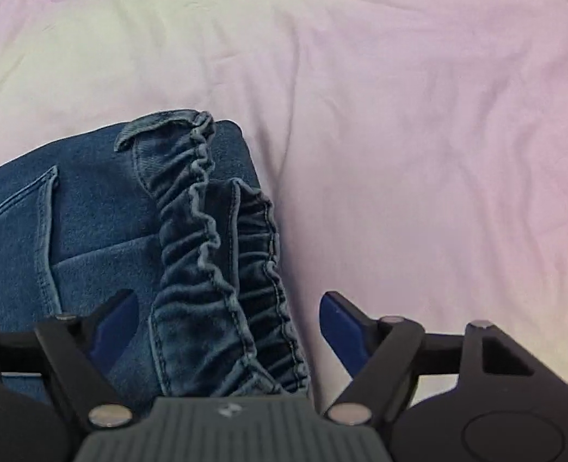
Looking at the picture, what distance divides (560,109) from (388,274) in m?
0.179

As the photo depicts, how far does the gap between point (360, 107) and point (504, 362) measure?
0.216 metres

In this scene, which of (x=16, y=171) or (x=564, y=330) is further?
(x=16, y=171)

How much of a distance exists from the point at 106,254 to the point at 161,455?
0.598ft

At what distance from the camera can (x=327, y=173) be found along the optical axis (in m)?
0.252

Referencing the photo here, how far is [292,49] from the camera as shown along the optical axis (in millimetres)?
295

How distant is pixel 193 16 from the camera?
347mm

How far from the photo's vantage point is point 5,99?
0.384 meters

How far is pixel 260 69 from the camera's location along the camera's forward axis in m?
0.295

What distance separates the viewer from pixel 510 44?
0.249 meters

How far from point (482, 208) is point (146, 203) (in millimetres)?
195

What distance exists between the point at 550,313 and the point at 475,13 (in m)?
0.225

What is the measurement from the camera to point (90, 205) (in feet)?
0.734

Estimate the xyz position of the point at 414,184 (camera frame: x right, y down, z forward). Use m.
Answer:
(0.081, -0.027, 0.241)

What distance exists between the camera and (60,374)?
0.065 metres

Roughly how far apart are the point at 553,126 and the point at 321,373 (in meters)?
0.225

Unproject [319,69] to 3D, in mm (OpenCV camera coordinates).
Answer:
(28, -118, 280)

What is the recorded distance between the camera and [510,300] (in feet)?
0.672

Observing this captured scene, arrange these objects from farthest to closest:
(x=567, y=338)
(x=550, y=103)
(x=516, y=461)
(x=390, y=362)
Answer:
(x=550, y=103), (x=567, y=338), (x=390, y=362), (x=516, y=461)

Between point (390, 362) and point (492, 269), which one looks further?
point (492, 269)

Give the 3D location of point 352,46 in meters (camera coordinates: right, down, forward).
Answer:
(0.055, -0.137, 0.280)

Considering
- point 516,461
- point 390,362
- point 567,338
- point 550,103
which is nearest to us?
point 516,461
